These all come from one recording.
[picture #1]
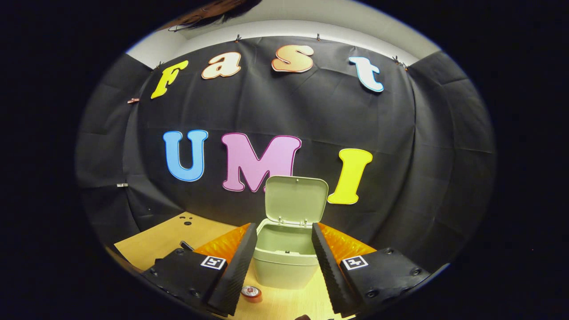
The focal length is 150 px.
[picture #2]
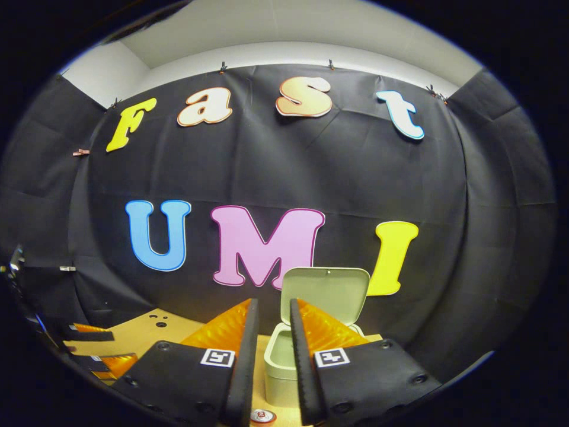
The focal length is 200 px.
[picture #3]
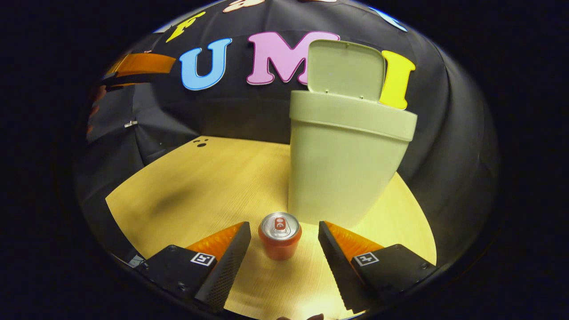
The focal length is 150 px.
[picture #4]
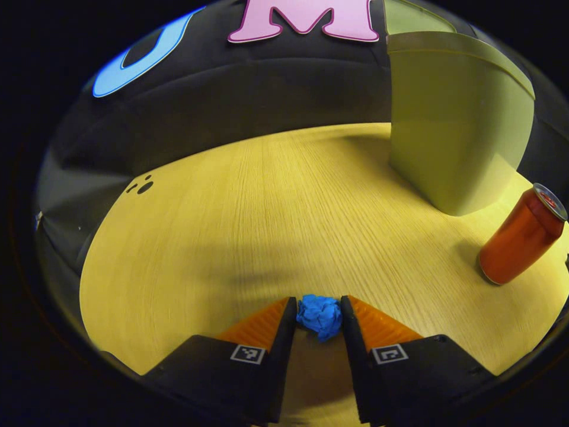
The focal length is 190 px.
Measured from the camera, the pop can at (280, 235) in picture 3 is 16cm away.
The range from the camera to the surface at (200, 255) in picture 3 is 6cm.
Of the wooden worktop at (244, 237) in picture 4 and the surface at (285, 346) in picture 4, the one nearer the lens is the surface at (285, 346) in picture 4.
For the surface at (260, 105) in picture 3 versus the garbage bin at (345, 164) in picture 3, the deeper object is the surface at (260, 105) in picture 3.
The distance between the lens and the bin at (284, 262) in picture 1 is 26cm.
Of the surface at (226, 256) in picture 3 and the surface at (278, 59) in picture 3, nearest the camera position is the surface at (226, 256) in picture 3.
